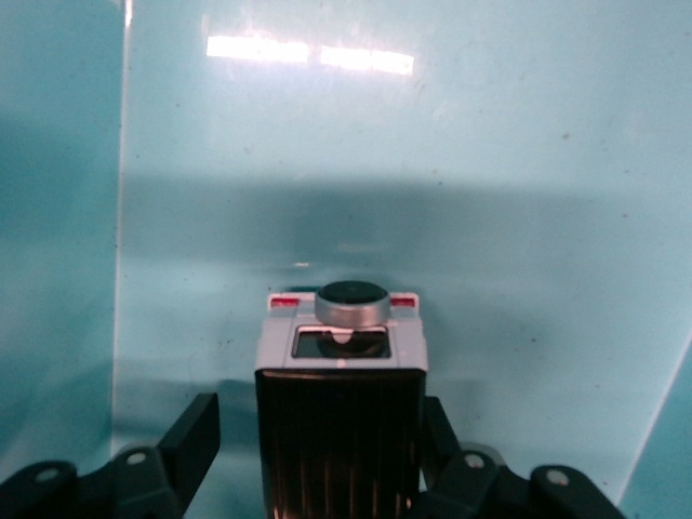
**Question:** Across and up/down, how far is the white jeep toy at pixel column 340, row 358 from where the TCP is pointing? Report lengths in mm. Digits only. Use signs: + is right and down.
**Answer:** +8, -40

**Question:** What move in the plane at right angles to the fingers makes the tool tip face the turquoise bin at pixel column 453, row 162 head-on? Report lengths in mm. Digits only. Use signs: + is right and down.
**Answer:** +46, -95

